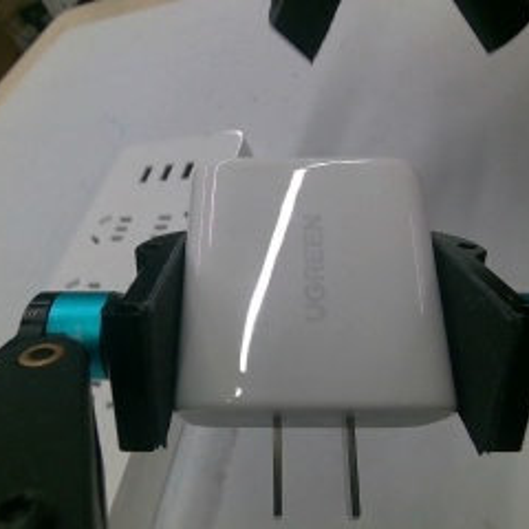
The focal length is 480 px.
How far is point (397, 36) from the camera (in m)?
0.329
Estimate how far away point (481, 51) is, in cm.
29.0
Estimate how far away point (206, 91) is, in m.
0.369
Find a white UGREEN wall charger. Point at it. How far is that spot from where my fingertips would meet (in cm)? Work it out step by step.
Where the fingertips would meet: at (303, 296), depth ≈ 11.4 cm
White UGREEN wall charger: at (316, 342), depth ≈ 7.7 cm
Forward = object depth - fingertip depth = 7.7 - 11.4 = -3.7 cm
Right of the fingertips ≈ -0.1 cm
Down from the fingertips ≈ 0.5 cm
Total distance = √(forward² + right² + down²) = √((-3.7)² + (-0.1)² + 0.5²) = 3.7 cm
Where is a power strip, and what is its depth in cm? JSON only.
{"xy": [137, 212], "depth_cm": 25.9}
